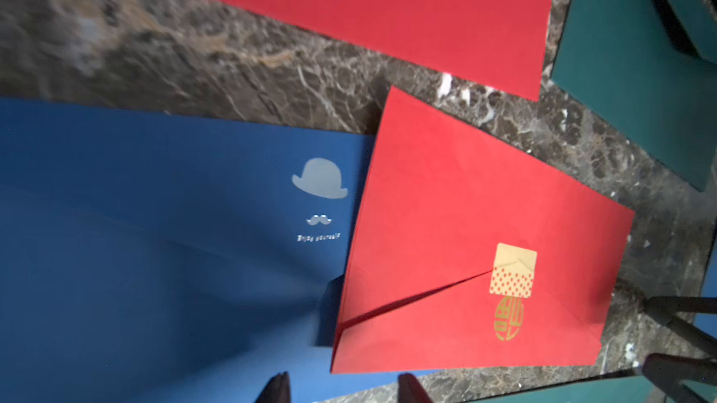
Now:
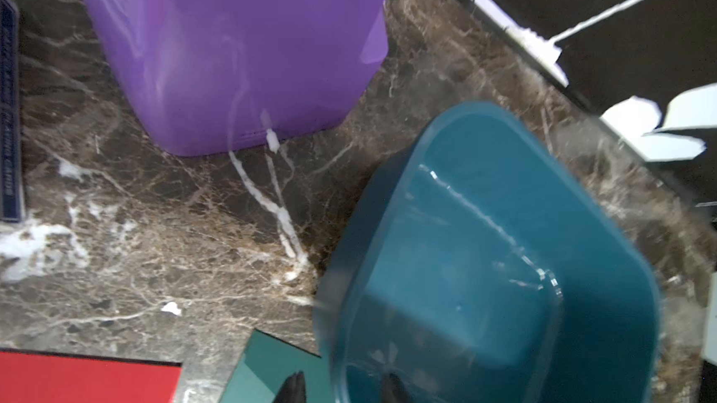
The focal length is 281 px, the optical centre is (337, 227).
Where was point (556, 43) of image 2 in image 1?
out of view
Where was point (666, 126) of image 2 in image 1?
out of view
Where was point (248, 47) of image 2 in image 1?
out of view
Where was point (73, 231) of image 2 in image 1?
out of view
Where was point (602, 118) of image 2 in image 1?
out of view
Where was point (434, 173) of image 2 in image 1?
out of view
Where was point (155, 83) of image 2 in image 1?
out of view
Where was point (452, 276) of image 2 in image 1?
out of view
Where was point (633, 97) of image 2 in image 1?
out of view
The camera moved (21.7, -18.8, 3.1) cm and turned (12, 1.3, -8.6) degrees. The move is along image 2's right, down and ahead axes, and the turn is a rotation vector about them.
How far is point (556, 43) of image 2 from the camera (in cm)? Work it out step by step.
In image 1: out of view, so can't triangulate
Depth by eye: about 26.6 cm
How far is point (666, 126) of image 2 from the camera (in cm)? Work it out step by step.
In image 1: out of view, so can't triangulate
Depth by eye: about 31.1 cm
